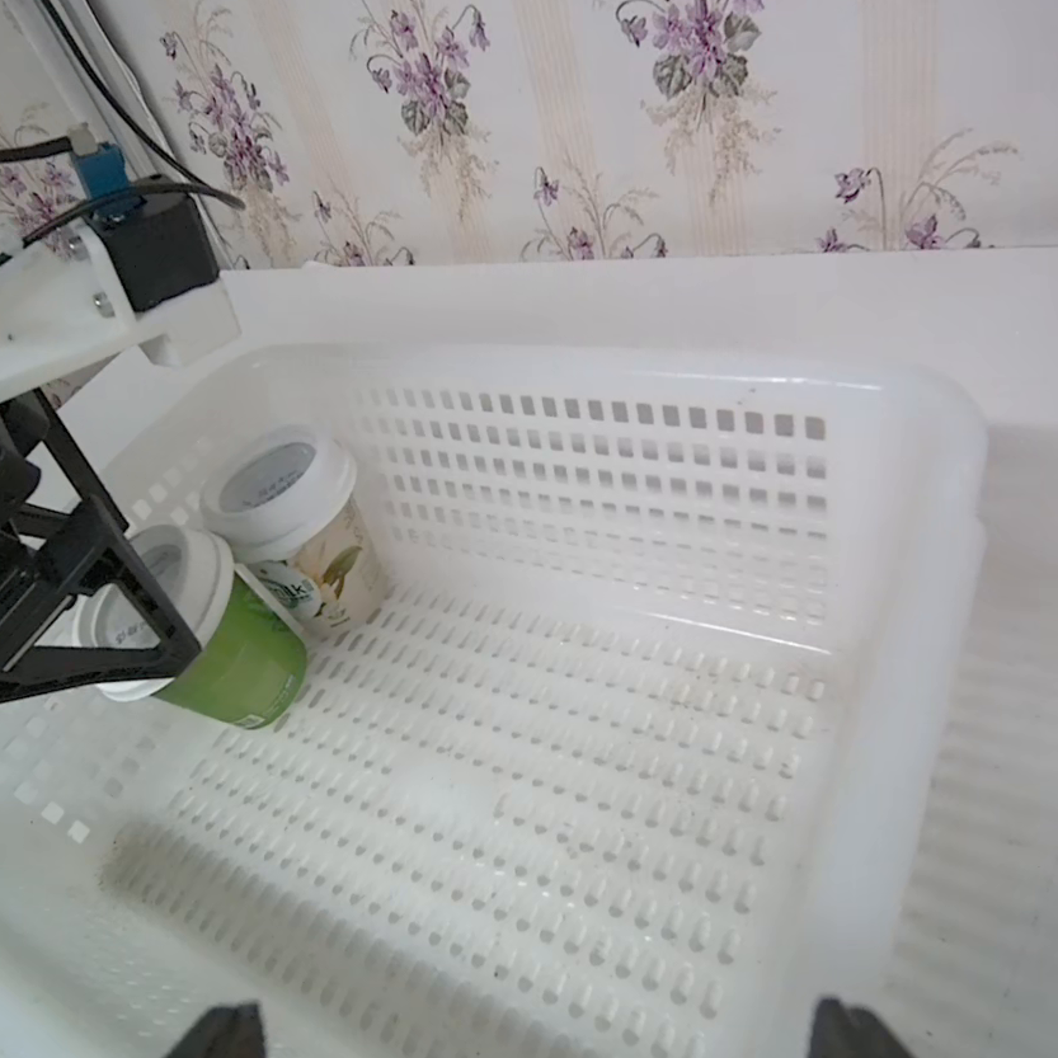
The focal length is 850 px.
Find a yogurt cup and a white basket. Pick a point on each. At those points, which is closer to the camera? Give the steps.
Yogurt cup: pixel (278, 503), depth ≈ 37.4 cm
White basket: pixel (541, 869), depth ≈ 31.0 cm
Depths: 31.0 < 37.4
Closer to the camera: white basket
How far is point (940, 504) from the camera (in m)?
0.23
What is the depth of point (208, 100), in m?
0.74
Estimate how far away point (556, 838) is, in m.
0.32
